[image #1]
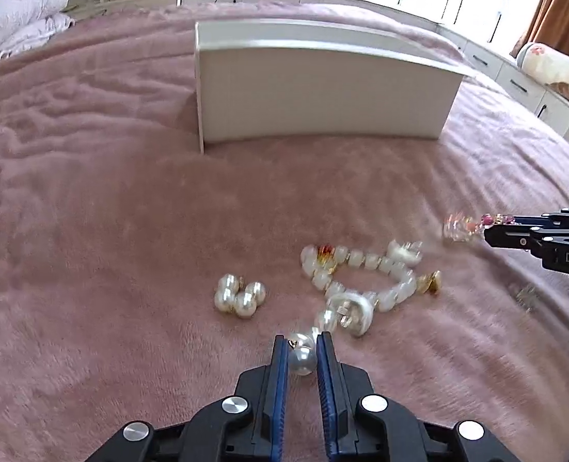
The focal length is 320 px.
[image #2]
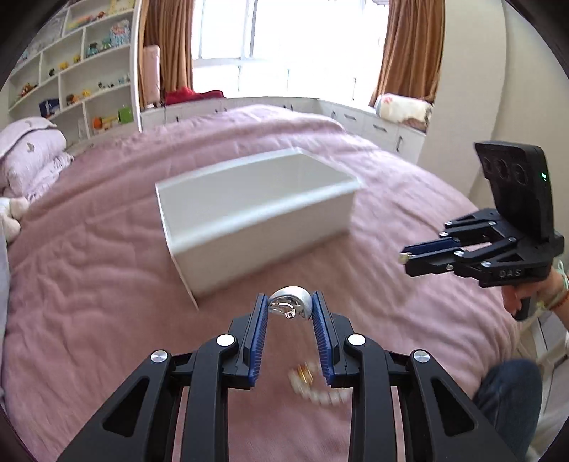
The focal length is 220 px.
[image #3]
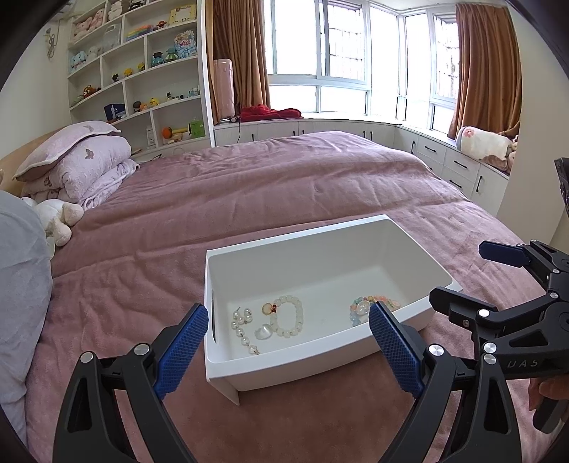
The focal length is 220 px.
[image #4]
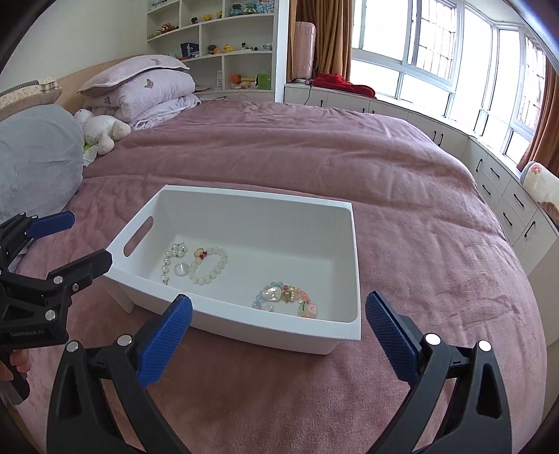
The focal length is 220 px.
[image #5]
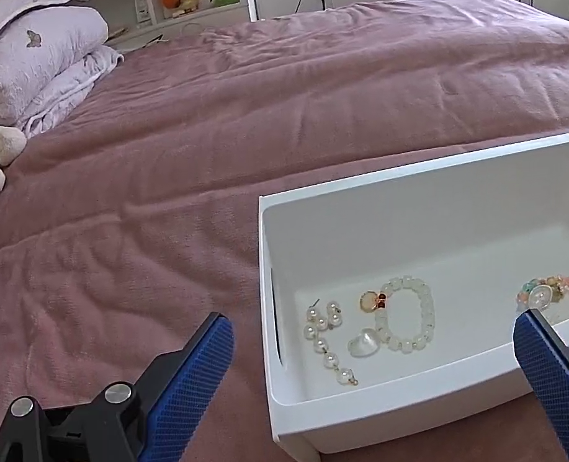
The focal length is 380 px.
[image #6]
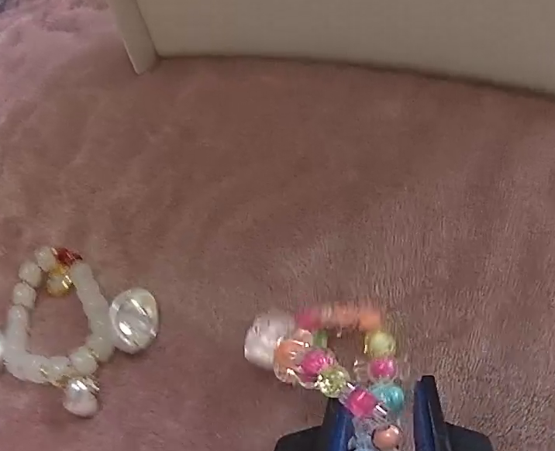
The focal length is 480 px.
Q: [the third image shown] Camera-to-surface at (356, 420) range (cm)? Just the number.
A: 17.8
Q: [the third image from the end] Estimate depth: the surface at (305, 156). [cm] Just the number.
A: 52.3
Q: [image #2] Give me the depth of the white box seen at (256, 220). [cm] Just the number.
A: 23.5
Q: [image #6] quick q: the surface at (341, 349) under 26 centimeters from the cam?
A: Yes.
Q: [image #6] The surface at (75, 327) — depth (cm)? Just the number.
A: 17.3
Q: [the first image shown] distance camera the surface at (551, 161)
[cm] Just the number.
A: 39.4
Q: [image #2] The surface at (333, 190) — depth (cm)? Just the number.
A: 29.0
